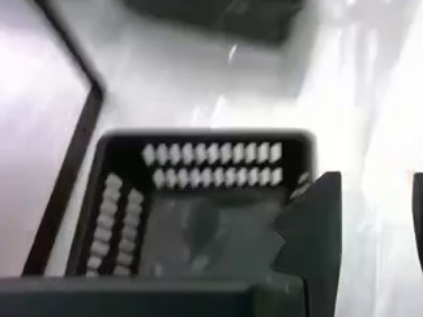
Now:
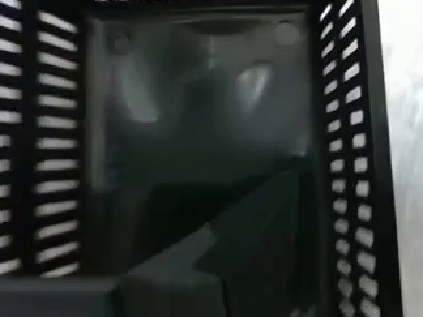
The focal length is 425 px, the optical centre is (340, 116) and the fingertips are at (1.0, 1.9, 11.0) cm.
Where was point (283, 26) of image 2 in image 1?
[269, 203]
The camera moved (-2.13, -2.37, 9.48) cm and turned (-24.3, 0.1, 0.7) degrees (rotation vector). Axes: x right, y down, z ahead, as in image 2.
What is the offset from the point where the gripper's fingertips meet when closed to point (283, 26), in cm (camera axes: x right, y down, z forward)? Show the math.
Same point in image 1: (269, 203)
Lens distortion: small, but the parallax is too slight for a reliable depth
Depth by eye ≈ 16.9 cm
Right of the camera = (x − centre x) × depth ÷ focal length = (283 − 340) × 16.9 ÷ 425 = -2.3 cm
Down from the camera = (y − centre y) × depth ÷ focal length = (26 − 116) × 16.9 ÷ 425 = -3.6 cm
From the fingertips = (right, down, depth) − fingertips = (-2.3, -3.6, 16.9) − (1.0, 1.9, 11.0) = (-3.3, -5.5, 5.9) cm
Would the fingertips close on that exact spot? no
